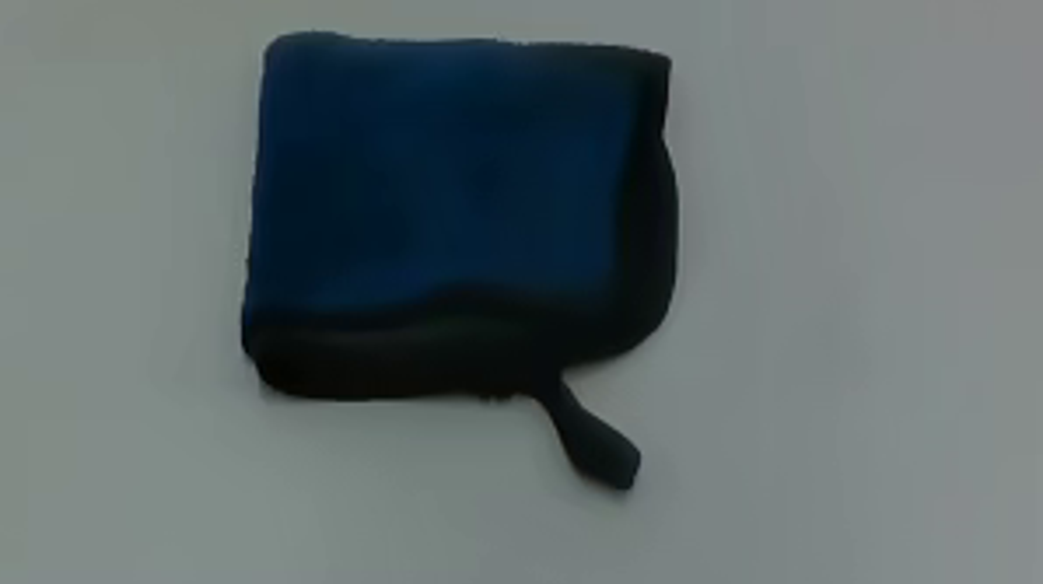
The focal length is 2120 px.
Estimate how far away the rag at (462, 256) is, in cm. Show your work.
Real span ≈ 11.2 cm
Opposite edges: (250, 239), (673, 273)
Span in pixels = √((673 − 250)² + (273 − 239)²) = 424 px
Depth = focal length × real span ÷ span in pixels = 2120 × 11.2 ÷ 424 = 56.0 cm
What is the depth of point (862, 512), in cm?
53.6
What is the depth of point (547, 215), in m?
0.56
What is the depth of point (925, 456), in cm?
54.3
